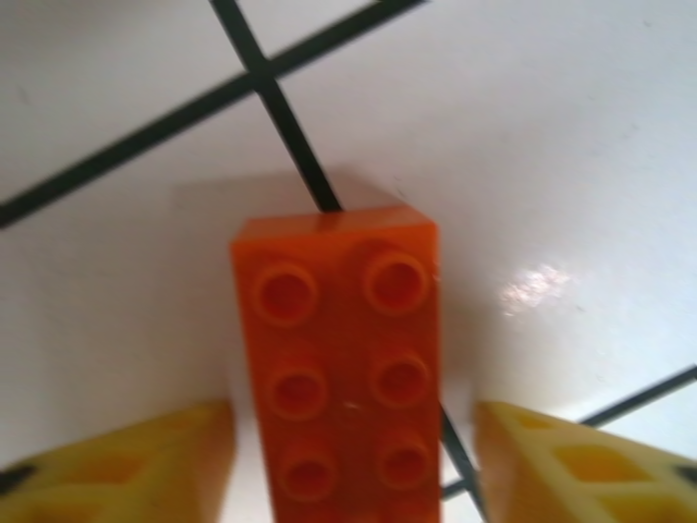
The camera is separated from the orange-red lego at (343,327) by 6.8 cm.
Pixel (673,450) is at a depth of 10.6 cm.
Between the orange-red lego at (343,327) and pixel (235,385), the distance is 3.6 cm.
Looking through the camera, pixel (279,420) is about 7.1 cm away.
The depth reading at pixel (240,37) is 7.2 cm.
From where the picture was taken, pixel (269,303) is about 6.4 cm away.
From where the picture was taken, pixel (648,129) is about 8.3 cm away.
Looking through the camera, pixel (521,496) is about 6.9 cm away.
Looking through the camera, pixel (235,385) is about 9.0 cm away.
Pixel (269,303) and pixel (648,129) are 7.9 cm apart.
